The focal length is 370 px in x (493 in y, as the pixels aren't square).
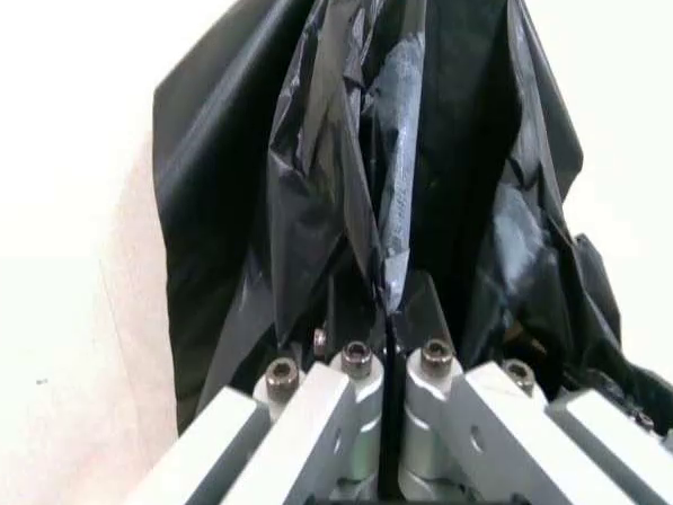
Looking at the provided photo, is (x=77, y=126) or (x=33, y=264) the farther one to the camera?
(x=33, y=264)

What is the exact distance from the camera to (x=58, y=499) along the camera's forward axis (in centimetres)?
35.0

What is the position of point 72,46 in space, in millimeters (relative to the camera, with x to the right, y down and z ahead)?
(-132, -77, 184)

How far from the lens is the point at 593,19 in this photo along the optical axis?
0.229 m

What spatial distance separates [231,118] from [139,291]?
0.154 m

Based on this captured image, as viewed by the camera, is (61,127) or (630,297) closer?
(61,127)

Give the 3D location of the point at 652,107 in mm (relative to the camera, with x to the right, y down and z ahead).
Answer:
(236, -81, 268)

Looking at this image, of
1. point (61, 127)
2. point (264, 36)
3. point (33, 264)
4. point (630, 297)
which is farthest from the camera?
point (630, 297)

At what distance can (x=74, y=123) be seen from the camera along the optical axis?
20.1cm

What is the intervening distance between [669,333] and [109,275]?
0.567 m

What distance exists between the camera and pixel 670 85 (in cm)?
26.1

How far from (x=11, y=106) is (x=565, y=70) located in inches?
12.91

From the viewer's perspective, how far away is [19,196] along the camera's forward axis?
21.4cm

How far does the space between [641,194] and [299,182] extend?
325 mm

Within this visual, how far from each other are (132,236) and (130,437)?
0.557 ft

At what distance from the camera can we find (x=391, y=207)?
0.372 feet

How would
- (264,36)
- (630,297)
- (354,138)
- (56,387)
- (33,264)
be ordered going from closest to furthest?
(354,138), (264,36), (33,264), (56,387), (630,297)

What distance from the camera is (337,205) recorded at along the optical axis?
0.123m

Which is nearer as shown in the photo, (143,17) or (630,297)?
(143,17)

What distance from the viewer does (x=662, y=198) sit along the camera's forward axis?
12.34 inches

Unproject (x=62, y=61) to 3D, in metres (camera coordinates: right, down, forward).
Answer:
(-0.139, -0.073, 0.186)

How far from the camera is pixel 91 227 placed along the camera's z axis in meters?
0.232

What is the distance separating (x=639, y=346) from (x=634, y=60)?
287 mm
